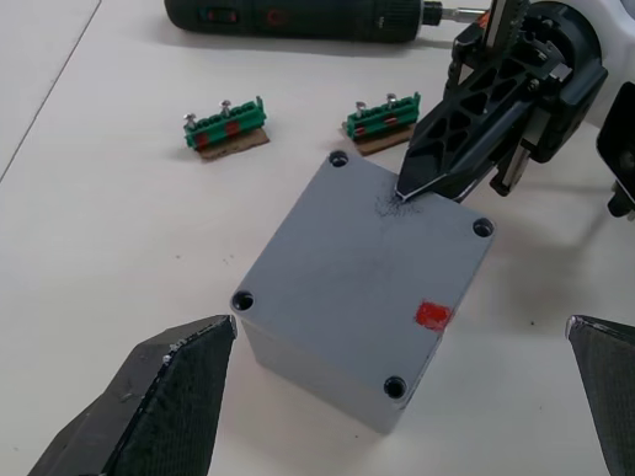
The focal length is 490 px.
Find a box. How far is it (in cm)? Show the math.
Location: (356, 321)
Opposite edges: (272, 236), (444, 331)
Apparent size = √((444 − 272)² + (331 − 236)²) = 196 px
Physical size ≈ 7.1 cm
Distance = focal length × physical size / apparent size = 490 × 7.1 / 196 = 17.8 cm
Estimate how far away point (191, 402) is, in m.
0.076
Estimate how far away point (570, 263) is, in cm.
25.4
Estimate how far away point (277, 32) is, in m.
0.318
